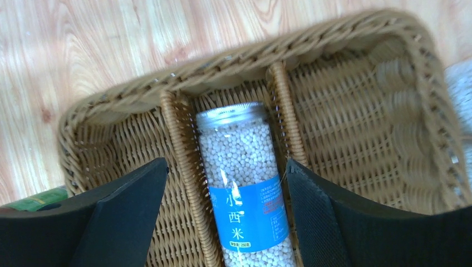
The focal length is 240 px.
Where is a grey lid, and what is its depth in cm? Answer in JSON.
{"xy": [231, 114], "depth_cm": 17.6}
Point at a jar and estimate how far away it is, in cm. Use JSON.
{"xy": [235, 138], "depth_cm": 17.6}
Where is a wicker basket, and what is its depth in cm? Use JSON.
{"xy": [344, 77], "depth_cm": 21.7}
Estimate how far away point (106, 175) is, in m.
0.229
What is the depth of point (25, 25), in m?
0.268
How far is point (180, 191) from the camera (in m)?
0.243
